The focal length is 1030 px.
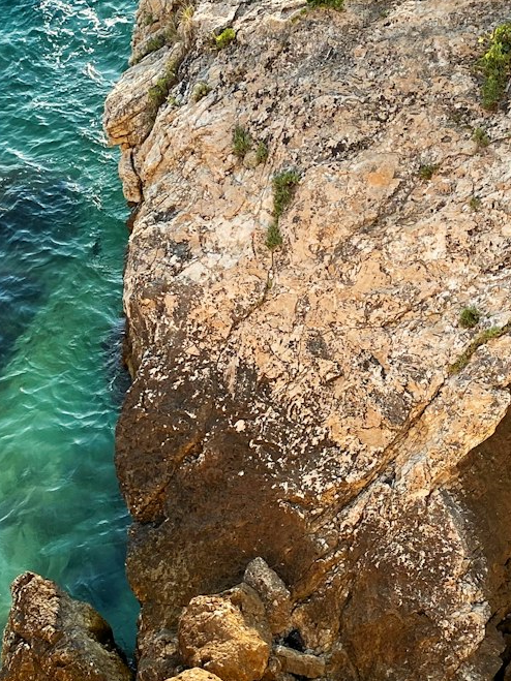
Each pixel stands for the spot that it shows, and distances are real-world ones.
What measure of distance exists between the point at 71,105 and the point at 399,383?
17.8m

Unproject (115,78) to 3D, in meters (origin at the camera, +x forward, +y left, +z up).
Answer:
(30.02, 3.98, 7.41)

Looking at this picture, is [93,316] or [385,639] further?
[93,316]

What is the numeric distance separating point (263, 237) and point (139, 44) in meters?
7.12

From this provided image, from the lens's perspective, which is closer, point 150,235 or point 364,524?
point 364,524

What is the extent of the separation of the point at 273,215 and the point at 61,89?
15481 mm

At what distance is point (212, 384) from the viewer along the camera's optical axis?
16.7m

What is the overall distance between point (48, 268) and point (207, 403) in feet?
34.9

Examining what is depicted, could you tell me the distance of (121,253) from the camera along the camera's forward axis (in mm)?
26113

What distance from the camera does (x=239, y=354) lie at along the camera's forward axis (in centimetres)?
1658

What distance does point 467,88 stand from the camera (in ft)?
54.1

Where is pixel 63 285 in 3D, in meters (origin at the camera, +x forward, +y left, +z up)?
(25.55, 4.73, 1.33)

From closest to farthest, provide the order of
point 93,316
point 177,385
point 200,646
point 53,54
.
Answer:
1. point 200,646
2. point 177,385
3. point 93,316
4. point 53,54

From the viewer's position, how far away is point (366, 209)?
639 inches

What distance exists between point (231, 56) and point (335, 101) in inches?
99.8

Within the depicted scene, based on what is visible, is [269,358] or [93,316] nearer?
[269,358]

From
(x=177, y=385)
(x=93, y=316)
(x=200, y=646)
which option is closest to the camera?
(x=200, y=646)

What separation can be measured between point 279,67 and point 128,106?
344 cm

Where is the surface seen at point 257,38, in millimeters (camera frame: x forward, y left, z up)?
(18463, -28, 5226)

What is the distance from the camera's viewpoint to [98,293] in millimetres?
25295

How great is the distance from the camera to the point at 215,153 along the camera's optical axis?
703 inches

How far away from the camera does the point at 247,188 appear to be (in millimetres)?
17312

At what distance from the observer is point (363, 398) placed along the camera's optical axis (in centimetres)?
1546
